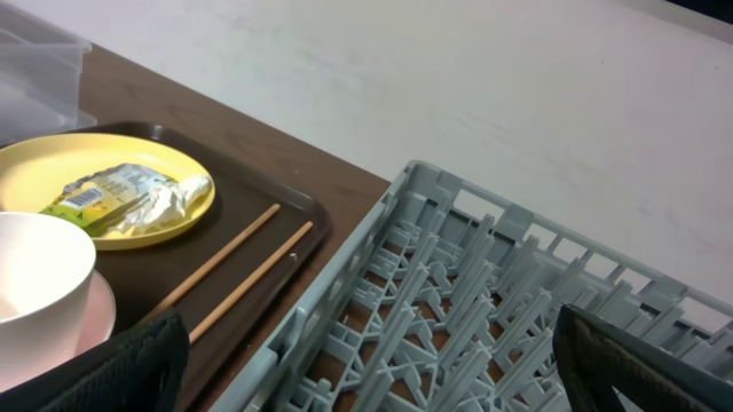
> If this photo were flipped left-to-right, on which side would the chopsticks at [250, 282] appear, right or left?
right
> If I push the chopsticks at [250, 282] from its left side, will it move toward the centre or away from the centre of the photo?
toward the centre
